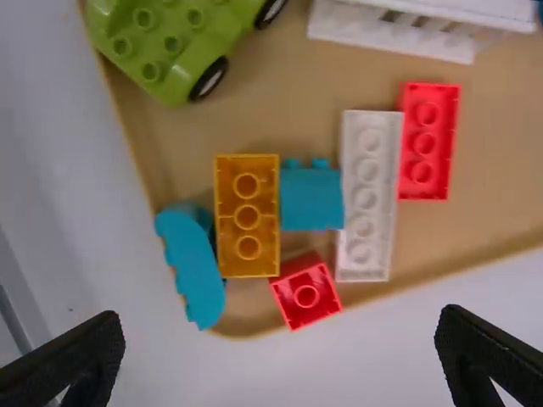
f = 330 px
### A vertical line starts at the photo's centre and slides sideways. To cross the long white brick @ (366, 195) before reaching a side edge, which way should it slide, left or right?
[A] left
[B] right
B

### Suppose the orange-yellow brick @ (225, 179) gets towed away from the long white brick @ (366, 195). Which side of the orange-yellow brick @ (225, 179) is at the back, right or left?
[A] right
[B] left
A

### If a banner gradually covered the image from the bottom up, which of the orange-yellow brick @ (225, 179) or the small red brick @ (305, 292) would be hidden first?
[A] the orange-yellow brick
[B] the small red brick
B

